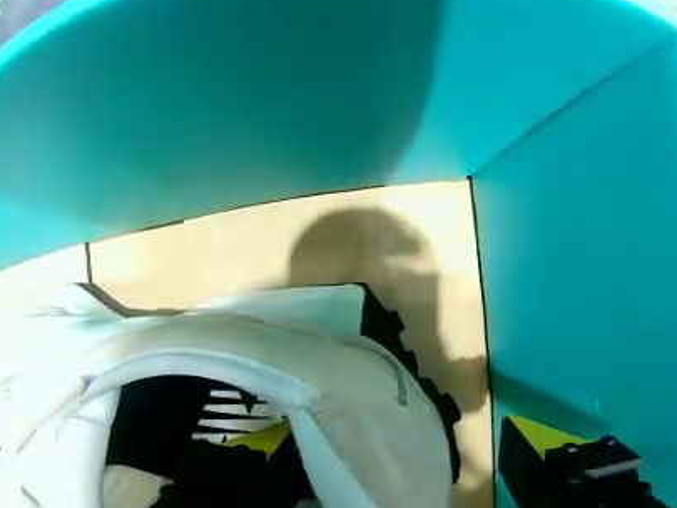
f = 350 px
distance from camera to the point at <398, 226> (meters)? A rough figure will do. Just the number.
0.17
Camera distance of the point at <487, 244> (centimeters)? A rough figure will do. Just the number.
16
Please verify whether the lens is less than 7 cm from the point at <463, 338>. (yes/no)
no
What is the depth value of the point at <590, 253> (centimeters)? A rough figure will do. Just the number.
8
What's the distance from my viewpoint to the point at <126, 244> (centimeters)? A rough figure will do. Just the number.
16
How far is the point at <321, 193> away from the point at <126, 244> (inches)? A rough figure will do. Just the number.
4
